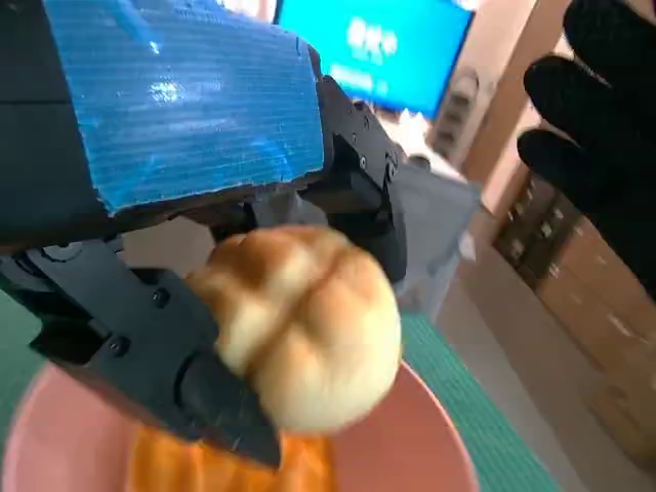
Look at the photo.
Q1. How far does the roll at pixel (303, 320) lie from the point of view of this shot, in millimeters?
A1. Approximately 109mm.

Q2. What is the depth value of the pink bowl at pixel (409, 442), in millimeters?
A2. Its depth is about 243mm.

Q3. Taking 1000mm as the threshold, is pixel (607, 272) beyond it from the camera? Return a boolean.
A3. True

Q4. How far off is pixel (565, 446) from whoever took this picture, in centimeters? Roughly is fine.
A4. Looks like 158cm.

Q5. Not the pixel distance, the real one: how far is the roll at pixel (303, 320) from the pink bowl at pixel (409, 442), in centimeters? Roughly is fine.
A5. That's roughly 18cm.

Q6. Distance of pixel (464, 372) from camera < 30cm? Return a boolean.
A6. False

